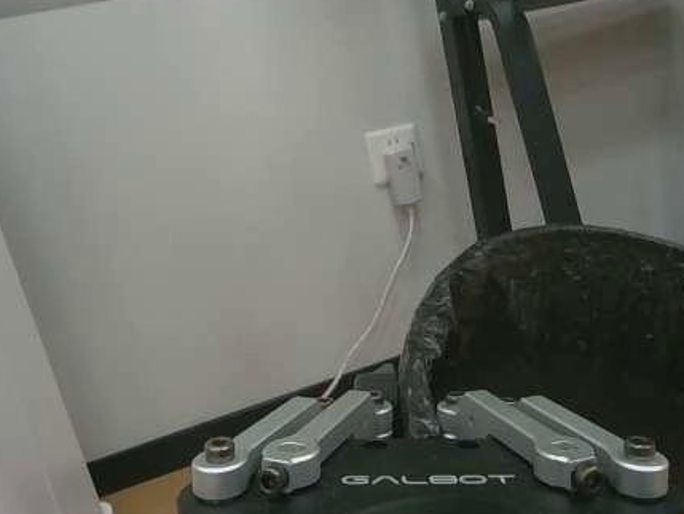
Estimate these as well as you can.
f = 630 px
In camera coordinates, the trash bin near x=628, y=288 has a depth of 11 inches.
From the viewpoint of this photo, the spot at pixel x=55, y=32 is 34 inches away.
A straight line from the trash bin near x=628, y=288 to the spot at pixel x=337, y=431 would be 7 inches long.
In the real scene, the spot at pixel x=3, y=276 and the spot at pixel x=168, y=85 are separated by 16 inches, point to point.
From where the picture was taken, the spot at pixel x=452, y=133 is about 41 inches away.
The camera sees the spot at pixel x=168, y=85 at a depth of 36 inches.
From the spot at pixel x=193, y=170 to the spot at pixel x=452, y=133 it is 16 inches.
